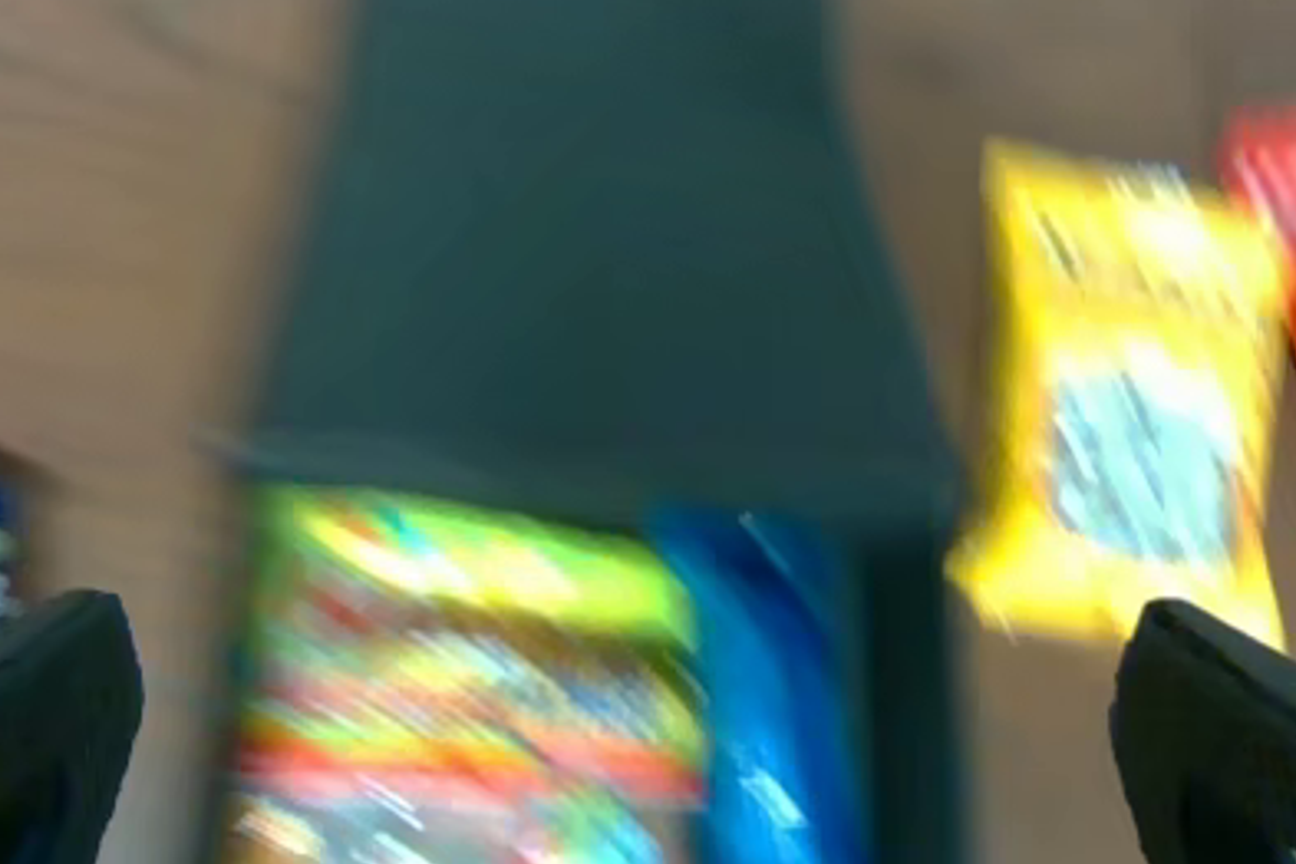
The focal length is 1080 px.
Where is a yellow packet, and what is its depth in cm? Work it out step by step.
Pixel: (1142, 275)
Endpoints: (989, 384), (1272, 409)
Apparent span = sqrt((1272 - 989)^2 + (409 - 384)^2) = 284 px
Real span ≈ 10.2 cm
Distance from the camera = focal length * real span / apparent span = 1080 * 10.2 / 284 = 38.8 cm
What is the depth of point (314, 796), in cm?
28.6
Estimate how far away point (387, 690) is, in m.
0.296
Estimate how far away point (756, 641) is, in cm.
31.5
